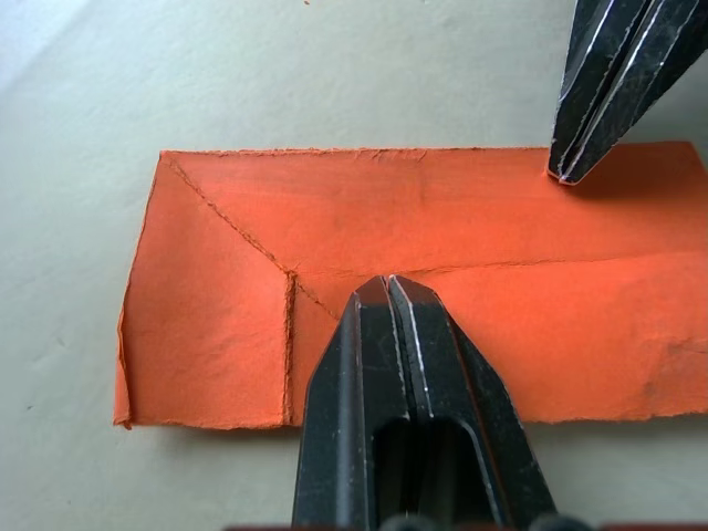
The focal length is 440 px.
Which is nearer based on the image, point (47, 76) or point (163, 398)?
point (163, 398)

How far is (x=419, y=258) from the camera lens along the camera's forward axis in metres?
0.106

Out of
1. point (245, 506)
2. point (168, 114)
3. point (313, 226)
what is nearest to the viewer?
point (245, 506)

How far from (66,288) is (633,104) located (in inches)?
5.64

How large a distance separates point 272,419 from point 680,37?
0.117m

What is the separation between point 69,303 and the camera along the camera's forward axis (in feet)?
0.354

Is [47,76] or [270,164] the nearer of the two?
[270,164]

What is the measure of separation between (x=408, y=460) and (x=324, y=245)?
58mm

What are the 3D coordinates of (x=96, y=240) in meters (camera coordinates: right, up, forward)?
(-0.069, 0.006, 0.116)

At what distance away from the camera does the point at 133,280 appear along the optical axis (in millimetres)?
99

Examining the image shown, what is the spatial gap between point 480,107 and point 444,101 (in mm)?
11

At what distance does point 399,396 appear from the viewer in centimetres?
6.0

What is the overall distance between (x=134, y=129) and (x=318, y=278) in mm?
81

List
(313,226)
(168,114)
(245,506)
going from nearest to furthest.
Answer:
(245,506) → (313,226) → (168,114)

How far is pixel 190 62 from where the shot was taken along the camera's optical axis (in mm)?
146

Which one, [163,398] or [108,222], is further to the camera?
[108,222]

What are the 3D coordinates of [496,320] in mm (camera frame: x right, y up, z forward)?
(32, -13, 98)

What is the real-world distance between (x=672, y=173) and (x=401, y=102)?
77 millimetres

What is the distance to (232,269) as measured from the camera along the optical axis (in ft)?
0.338

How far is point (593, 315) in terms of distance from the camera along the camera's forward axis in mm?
96

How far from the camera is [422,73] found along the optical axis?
0.460 ft

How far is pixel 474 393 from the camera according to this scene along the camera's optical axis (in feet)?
0.210

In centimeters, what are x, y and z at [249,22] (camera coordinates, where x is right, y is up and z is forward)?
(-3.8, 8.6, 15.4)
